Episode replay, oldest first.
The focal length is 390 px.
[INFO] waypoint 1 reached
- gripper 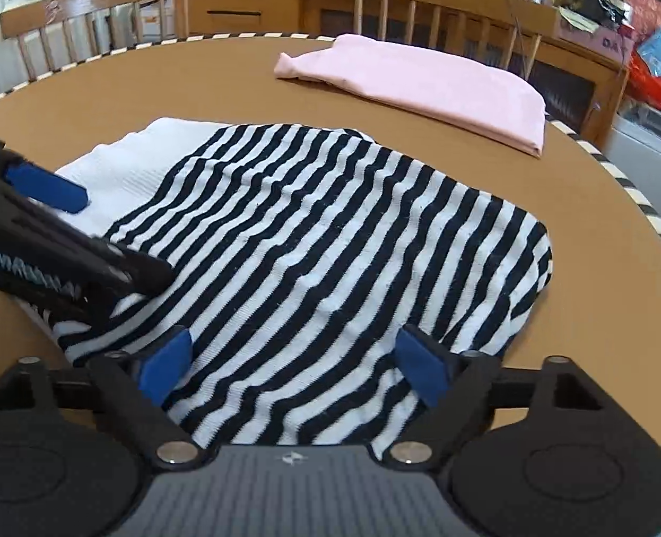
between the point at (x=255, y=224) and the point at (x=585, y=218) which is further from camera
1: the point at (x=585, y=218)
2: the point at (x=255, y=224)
1
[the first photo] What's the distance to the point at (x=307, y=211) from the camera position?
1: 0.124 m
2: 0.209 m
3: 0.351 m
2
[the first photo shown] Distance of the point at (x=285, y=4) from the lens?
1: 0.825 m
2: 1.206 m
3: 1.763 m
1
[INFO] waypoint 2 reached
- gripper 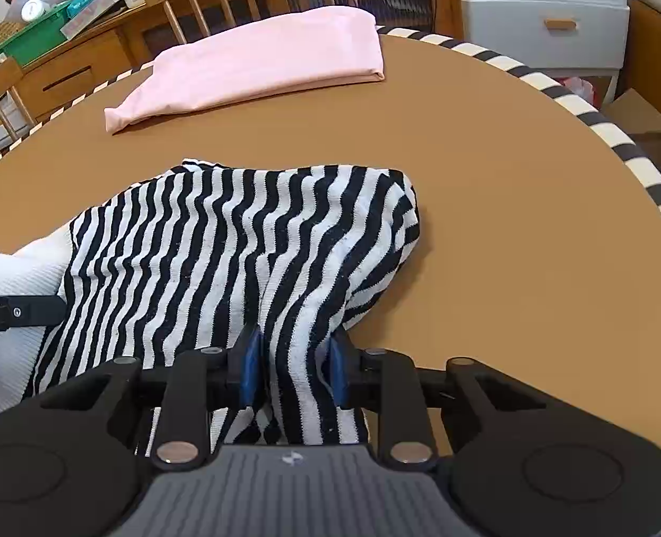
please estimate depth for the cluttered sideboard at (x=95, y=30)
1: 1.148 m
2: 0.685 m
2
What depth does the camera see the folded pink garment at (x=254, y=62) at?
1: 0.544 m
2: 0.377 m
2
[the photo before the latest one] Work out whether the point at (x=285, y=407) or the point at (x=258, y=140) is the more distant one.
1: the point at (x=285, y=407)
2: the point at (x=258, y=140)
2
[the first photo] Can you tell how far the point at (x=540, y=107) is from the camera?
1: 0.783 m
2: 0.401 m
2
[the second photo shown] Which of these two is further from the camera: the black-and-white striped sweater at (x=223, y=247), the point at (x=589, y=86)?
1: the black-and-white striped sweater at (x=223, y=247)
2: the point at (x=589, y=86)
2
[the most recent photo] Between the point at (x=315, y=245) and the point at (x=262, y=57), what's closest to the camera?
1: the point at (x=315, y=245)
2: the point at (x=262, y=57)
1
